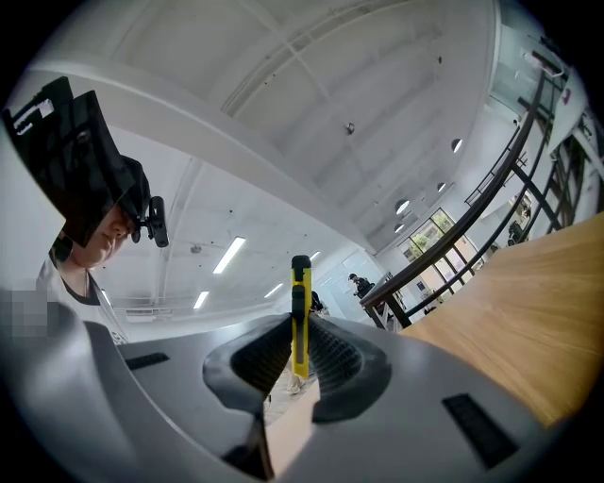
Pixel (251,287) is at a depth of five hundred fifty-two centimetres.
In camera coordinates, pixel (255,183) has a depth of one hundred ten centimetres.
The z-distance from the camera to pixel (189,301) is three hundred ninety centimetres.
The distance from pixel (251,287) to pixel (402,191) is seven hundred thirteen centimetres.
